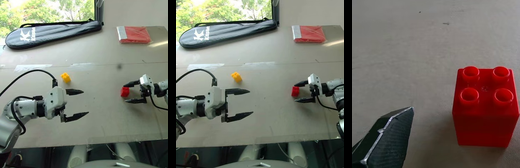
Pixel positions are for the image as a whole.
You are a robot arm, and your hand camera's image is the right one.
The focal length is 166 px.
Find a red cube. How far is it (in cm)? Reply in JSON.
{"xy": [485, 105], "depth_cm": 8.1}
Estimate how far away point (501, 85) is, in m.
0.087
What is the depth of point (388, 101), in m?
0.131
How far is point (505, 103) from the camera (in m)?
0.075
